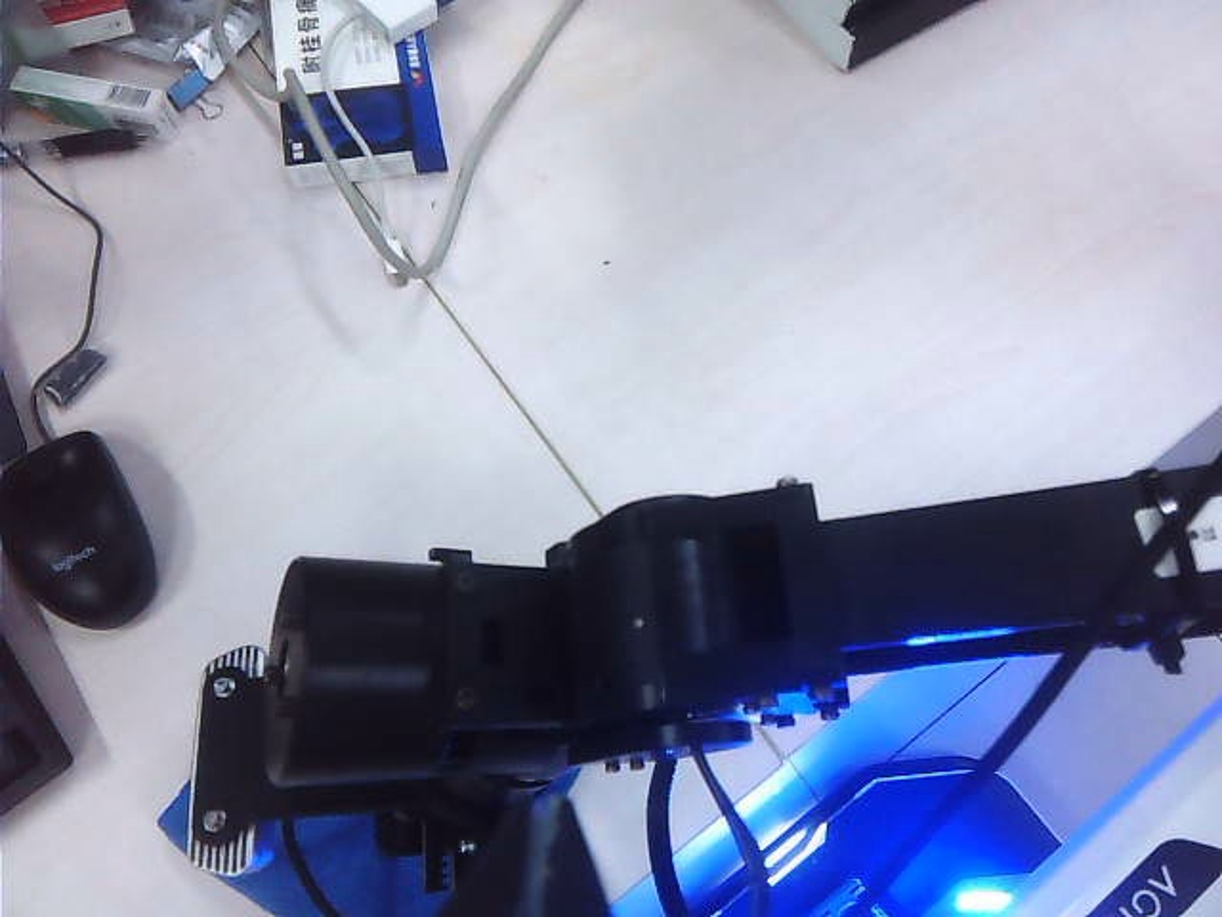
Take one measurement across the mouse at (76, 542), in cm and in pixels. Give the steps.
Real span ≈ 10.7 cm
Edge pixels: (31, 450), (118, 625)
Span in the image = √((118 − 31)² + (625 − 450)²) = 195 px
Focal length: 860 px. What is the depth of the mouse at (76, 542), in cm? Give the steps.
Distance from the camera = focal length × real span / span in the image = 860 × 10.7 / 195 = 47.2 cm
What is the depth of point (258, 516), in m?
0.475
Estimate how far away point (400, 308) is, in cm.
52.5
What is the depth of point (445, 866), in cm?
32.3
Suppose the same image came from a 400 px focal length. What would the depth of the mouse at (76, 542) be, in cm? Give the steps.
Distance from the camera = focal length × real span / span in the image = 400 × 10.7 / 195 = 21.9 cm
